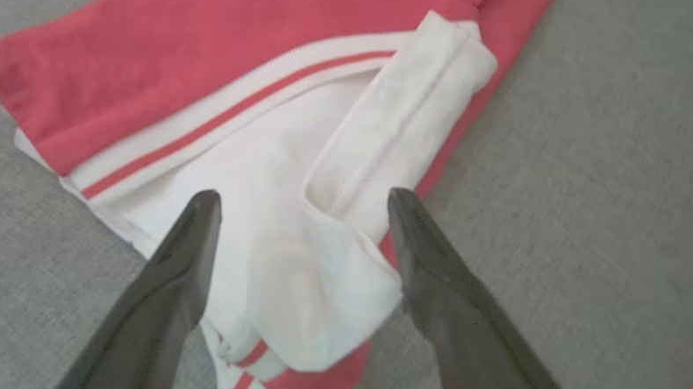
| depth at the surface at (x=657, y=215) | 19cm |
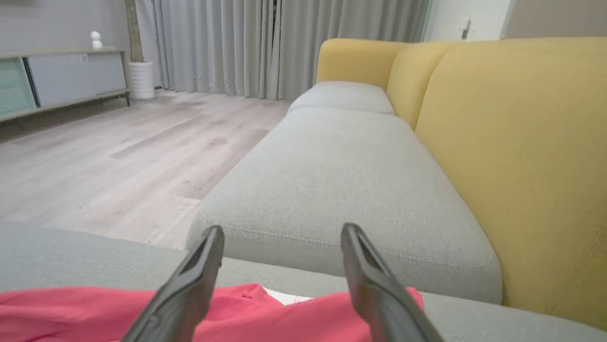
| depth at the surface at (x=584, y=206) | 40cm |
